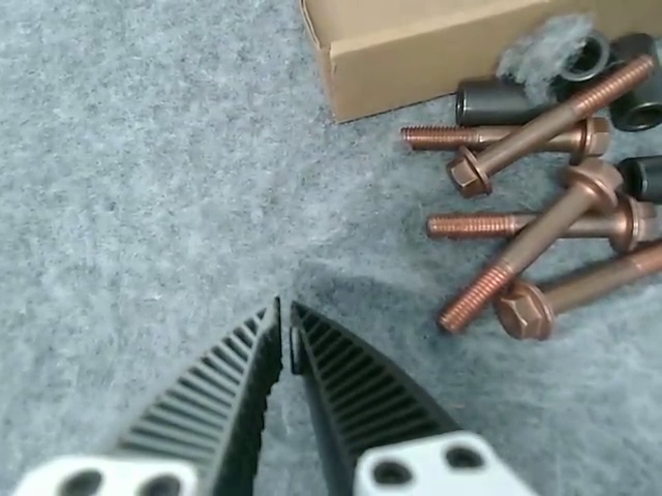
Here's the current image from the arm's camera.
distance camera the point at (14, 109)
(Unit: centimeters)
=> 20.9 cm.
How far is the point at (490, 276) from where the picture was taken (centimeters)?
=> 15.2 cm.
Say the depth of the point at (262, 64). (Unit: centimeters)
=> 20.7 cm.
